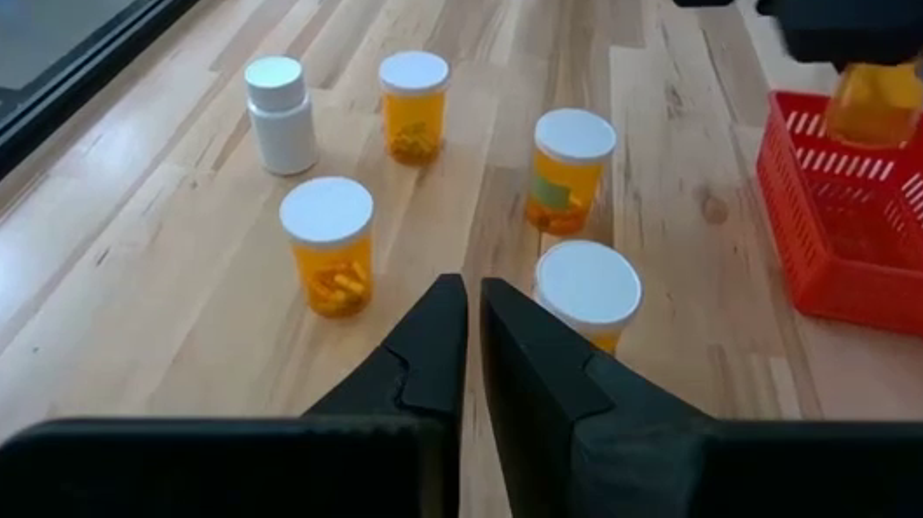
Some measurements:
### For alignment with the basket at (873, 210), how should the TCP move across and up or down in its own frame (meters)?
0.284 m right, 0.072 m down

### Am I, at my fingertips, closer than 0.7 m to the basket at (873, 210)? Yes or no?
Yes

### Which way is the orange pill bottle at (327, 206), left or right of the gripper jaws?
Left

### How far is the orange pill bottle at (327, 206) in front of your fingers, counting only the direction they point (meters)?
Approx. 0.160 m

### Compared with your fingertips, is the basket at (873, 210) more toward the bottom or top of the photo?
Top

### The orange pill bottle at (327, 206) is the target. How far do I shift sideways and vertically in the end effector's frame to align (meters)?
0.058 m left, 0.037 m down

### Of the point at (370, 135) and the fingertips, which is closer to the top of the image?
The point at (370, 135)

